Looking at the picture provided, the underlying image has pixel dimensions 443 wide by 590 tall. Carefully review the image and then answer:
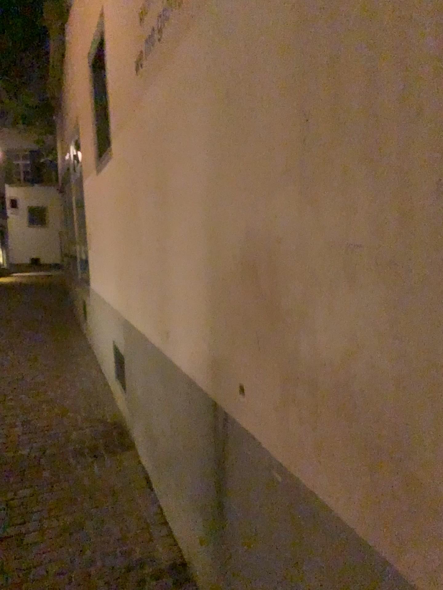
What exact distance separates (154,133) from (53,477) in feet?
7.21

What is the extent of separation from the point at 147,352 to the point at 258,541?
1.55 m

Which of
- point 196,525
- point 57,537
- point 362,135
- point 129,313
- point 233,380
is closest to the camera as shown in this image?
point 362,135

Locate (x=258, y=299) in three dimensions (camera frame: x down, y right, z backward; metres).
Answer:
(0.03, 0.10, -1.32)

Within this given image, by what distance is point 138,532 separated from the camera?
2496mm

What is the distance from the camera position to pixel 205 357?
1.83m

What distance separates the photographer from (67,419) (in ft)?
13.4

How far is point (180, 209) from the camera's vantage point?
6.68ft

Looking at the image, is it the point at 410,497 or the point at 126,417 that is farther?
the point at 126,417

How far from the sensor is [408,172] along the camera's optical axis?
0.75 meters

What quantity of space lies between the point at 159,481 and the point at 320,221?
2.30 metres

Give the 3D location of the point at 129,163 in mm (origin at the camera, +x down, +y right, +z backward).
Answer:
(-799, -583, -3160)

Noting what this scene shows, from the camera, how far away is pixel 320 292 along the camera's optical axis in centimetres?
101

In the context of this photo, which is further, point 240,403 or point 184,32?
point 184,32

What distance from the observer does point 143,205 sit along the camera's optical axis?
2773 millimetres

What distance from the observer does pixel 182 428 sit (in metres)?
2.24

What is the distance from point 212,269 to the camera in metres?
1.68

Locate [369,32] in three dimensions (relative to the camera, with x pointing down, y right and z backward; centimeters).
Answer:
(-42, 24, -81)

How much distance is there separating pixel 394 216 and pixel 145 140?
2067mm

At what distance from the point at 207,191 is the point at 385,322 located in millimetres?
995

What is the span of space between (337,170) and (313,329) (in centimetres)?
33

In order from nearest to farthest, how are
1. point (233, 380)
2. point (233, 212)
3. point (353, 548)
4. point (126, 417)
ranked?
point (353, 548) < point (233, 212) < point (233, 380) < point (126, 417)

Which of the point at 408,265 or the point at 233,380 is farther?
the point at 233,380
